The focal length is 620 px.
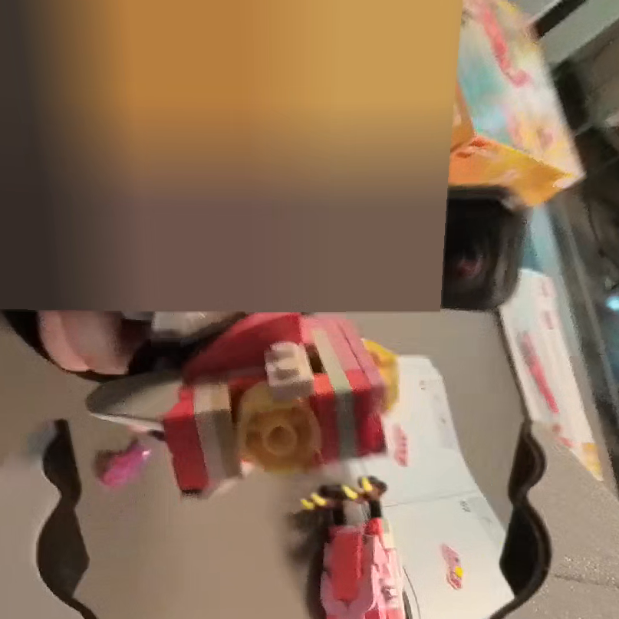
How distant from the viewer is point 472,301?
0.810 feet

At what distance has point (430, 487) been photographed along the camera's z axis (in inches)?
16.15

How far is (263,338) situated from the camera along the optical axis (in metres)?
0.125

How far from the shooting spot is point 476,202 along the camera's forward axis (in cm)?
23.9

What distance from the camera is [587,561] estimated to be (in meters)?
0.085

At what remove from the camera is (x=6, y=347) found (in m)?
0.259

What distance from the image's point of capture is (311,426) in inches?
4.30
